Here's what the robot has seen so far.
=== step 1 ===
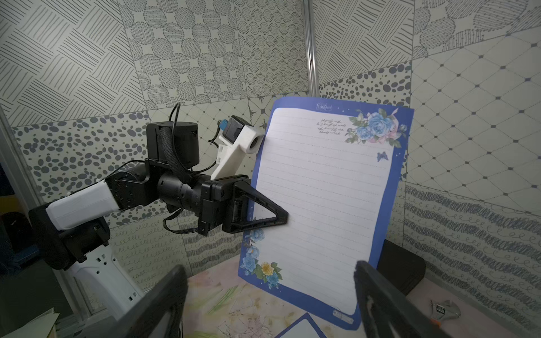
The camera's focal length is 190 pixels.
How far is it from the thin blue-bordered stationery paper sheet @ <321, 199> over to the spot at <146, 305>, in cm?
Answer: 19.6
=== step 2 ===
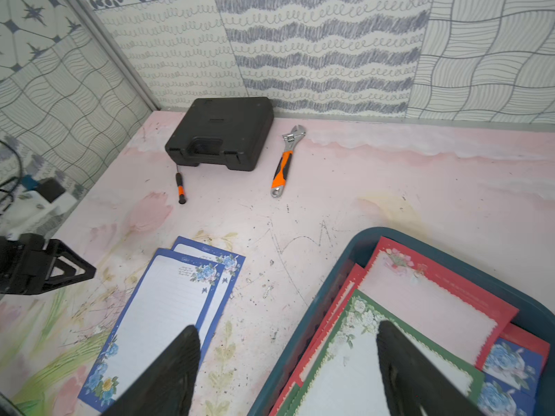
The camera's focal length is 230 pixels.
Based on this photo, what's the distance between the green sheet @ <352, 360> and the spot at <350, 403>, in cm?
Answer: 4.5
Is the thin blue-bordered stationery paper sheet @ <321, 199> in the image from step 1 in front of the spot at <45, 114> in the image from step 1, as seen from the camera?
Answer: yes
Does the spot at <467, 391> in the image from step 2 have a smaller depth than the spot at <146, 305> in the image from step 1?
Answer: no
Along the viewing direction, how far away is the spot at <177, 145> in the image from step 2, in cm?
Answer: 56.6
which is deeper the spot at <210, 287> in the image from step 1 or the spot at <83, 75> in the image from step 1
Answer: spot at <210, 287> in the image from step 1
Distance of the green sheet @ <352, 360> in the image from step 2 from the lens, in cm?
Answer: 31.9
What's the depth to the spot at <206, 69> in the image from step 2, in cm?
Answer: 63.4
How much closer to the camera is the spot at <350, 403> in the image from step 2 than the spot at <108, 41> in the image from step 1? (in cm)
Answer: 24.8
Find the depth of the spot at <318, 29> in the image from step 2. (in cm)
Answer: 45.7
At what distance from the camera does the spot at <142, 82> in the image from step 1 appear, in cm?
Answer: 59.6
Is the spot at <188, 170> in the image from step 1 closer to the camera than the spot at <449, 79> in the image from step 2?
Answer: yes
